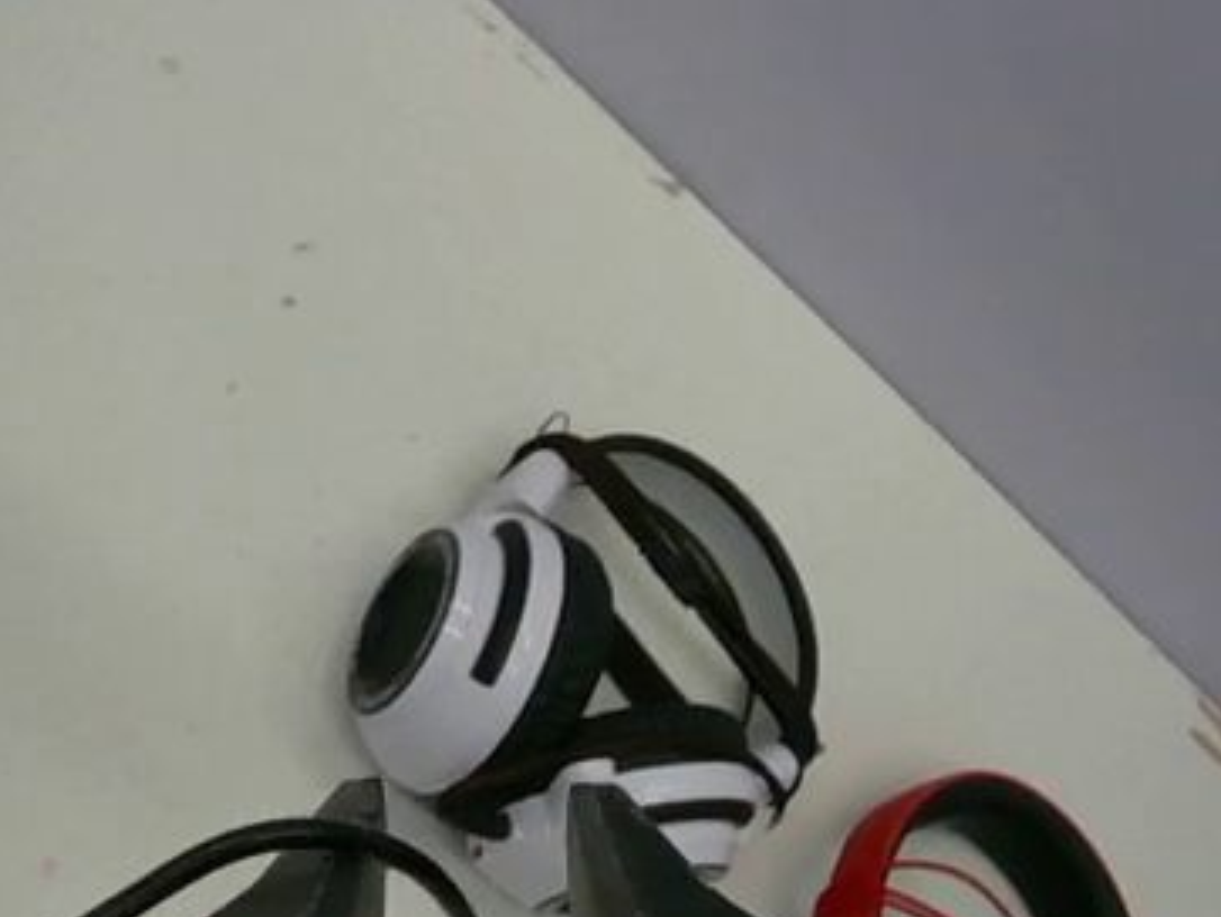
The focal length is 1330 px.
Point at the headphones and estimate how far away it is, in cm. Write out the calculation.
Position in the image: (487, 638)
Endpoints: (454, 523), (755, 823)
Size in the image = √((755 - 454)² + (823 - 523)²) = 425 px
True size ≈ 13.7 cm
Depth = focal length × true size / size in the image = 1330 × 13.7 / 425 = 42.9 cm
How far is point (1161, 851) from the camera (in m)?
0.639
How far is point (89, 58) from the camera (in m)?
0.505
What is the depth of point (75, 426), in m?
0.456
